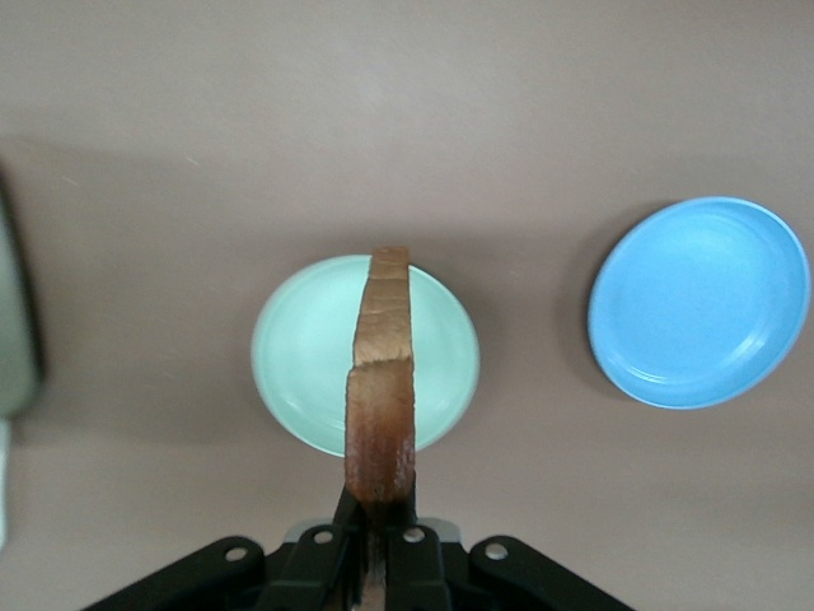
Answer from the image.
breadth of the blue plate at (698,302) (inches): 7.9
the brown bread slice at (380,382) depth (inches): 5.1
the blue plate at (698,302) range from camera (inches): 17.9
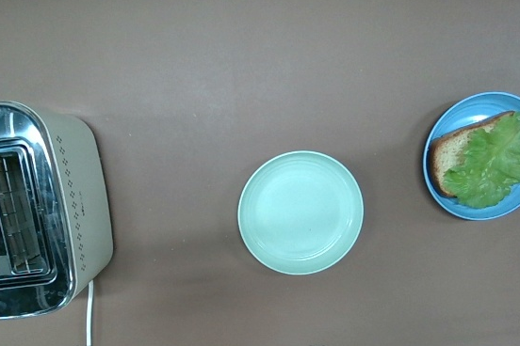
breadth of the empty pale green plate at (301,212) (inches): 7.9
the empty pale green plate at (301,212) depth (inches): 23.3
the blue plate at (476,212) range from camera (inches): 23.1
